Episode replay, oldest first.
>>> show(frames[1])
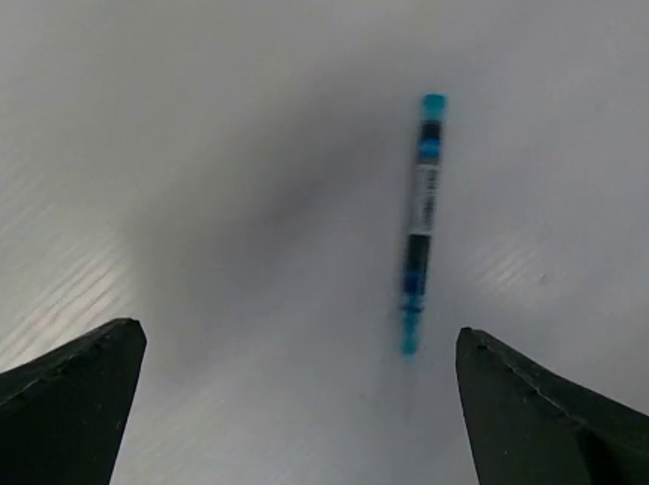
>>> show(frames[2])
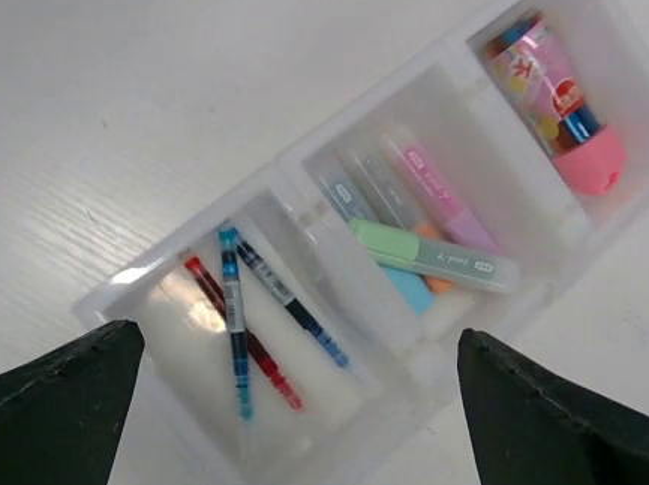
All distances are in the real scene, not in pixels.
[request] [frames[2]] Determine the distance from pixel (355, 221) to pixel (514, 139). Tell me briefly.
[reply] Looks like 10.1 centimeters.
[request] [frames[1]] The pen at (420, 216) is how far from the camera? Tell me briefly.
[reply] 24.9 centimeters, roughly.
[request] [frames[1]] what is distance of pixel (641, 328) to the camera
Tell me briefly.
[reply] Close to 27.5 centimeters.
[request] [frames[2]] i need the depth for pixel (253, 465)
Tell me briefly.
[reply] It's 34.8 centimeters away.
